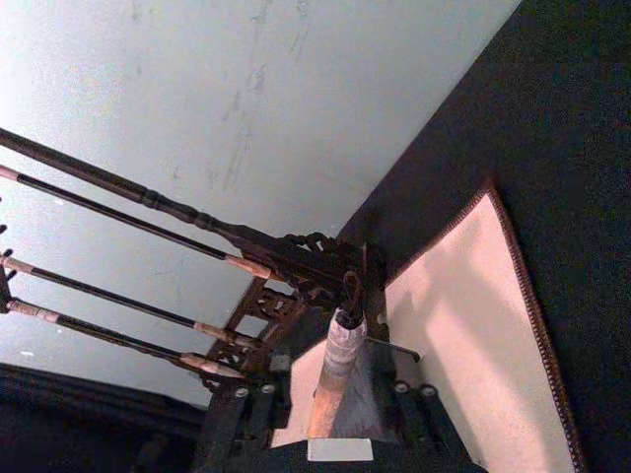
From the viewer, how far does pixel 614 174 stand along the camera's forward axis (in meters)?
0.174

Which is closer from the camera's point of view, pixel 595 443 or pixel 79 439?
pixel 595 443

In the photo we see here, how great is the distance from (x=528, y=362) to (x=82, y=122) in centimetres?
47.5

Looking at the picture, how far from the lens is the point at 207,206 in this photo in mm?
508

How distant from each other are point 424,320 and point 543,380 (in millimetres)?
99

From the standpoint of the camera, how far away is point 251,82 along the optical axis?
0.378 meters

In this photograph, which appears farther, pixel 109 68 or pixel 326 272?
pixel 109 68

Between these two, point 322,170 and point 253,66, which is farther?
point 322,170

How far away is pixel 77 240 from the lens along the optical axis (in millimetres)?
589

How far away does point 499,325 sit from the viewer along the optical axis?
0.201m

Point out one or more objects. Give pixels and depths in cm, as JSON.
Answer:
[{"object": "handle", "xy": [330, 379], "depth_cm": 16.9}]

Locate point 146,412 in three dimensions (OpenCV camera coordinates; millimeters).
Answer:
(-440, 463, 1015)

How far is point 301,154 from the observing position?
0.433 m

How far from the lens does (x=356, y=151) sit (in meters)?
0.421

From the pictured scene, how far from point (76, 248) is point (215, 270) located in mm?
221

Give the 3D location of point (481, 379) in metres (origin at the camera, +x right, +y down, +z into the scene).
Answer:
(0.087, 0.074, 0.199)

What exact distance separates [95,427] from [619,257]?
1.164m

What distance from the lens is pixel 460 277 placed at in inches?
9.58
